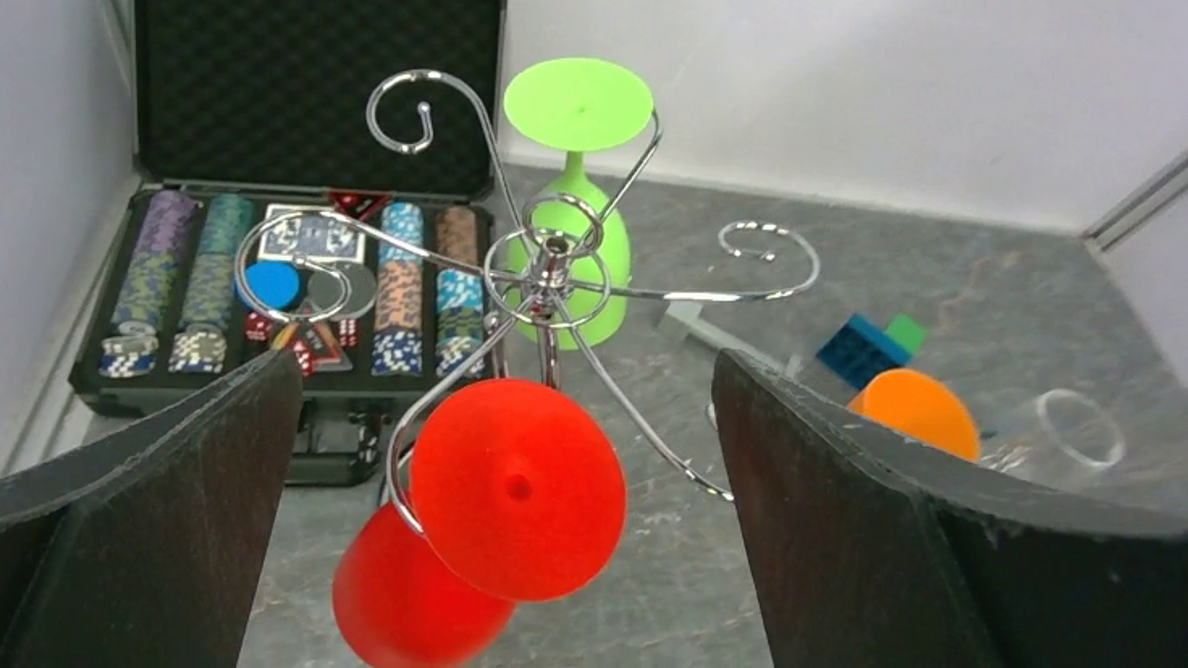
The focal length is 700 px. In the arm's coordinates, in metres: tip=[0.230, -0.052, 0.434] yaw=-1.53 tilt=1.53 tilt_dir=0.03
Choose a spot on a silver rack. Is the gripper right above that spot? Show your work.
Silver rack: pixel (545, 283)
Going straight down, the gripper lands at: (472, 511)
Gap right in the picture ≈ 0.030 m
Gap up in the picture ≈ 0.106 m
Picture right, in the arm's axes = (cos(yaw), sin(yaw)) = (cos(-1.53), sin(-1.53)) = (0.041, -0.999)
Picture up, in the arm's axes = (-sin(yaw), cos(yaw)) = (0.999, 0.041)
Move = gap right * picture right + gap up * picture up = 0.030 * (0.041, -0.999) + 0.106 * (0.999, 0.041) = (0.107, -0.026) m
Target = tip + move = (0.230, -0.052) + (0.107, -0.026) = (0.337, -0.078) m
Distance to move = sqrt(0.107^2 + (-0.026)^2) = 0.110 m
Lined up (within 0.02 m)? 0.110 >= 0.02, so no
